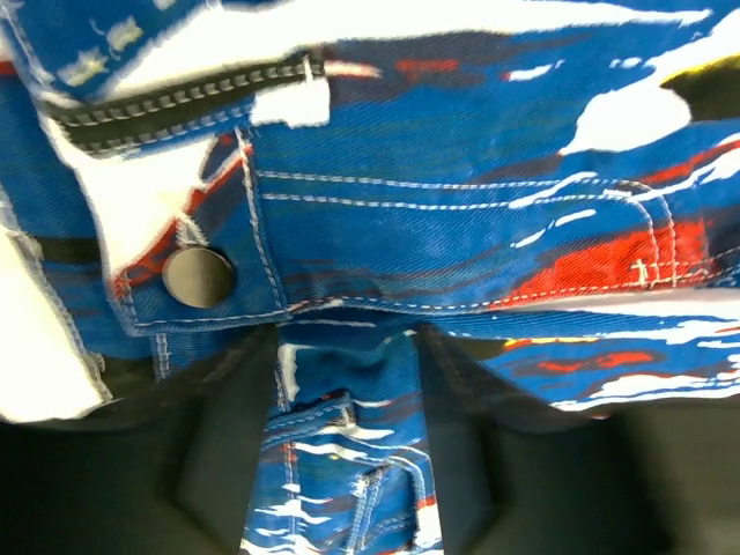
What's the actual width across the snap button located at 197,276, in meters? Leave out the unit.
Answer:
0.019
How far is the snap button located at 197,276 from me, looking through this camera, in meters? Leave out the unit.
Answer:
0.127
